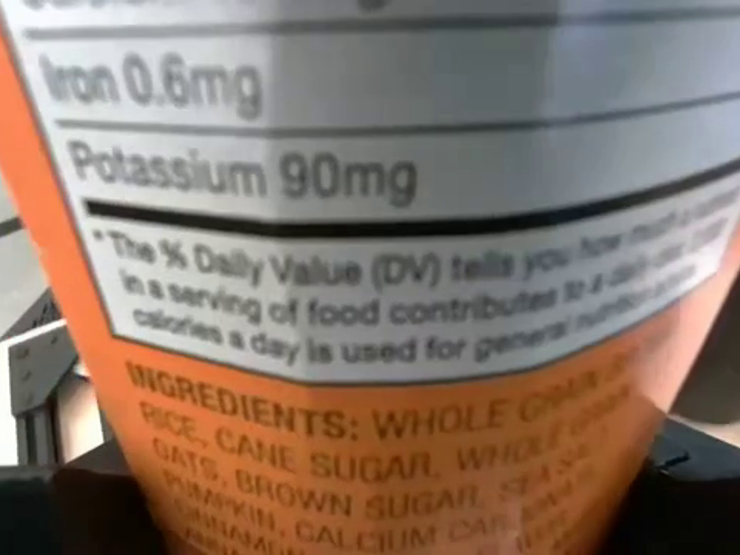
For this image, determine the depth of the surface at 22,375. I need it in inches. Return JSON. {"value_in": 14}
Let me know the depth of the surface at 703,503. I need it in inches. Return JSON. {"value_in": 2}
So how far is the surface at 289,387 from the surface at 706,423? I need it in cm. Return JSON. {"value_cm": 38}
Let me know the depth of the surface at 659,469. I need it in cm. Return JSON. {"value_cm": 6}
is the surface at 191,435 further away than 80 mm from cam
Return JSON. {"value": false}
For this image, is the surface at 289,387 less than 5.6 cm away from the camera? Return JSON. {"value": true}
